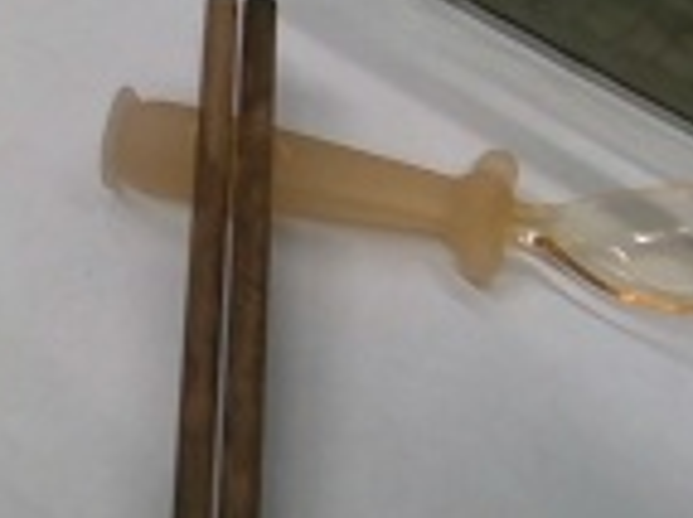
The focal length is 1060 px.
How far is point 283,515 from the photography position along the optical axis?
170 millimetres

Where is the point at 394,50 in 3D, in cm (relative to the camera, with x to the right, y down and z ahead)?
(1.0, -4.7, 24.0)

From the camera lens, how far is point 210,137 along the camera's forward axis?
197 mm

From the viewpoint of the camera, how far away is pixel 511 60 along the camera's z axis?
0.794 feet

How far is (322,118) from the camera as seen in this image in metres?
0.23

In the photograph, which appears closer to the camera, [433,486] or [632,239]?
[433,486]

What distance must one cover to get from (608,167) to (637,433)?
0.06 meters

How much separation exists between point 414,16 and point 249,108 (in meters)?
0.07

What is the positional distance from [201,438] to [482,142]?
0.10 meters

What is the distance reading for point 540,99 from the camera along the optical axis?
23.5 cm

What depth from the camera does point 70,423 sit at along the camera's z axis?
176 mm

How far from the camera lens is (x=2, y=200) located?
205 millimetres

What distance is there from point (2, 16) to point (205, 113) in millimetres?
74

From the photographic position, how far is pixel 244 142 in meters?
0.20

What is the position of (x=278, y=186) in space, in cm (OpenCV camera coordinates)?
(-1.4, -1.4, 20.2)

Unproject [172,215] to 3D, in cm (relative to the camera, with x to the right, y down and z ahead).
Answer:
(-3.5, -0.9, 20.7)

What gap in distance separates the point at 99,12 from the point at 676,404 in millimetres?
150

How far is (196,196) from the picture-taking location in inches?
7.45

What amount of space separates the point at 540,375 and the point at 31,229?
0.10 m
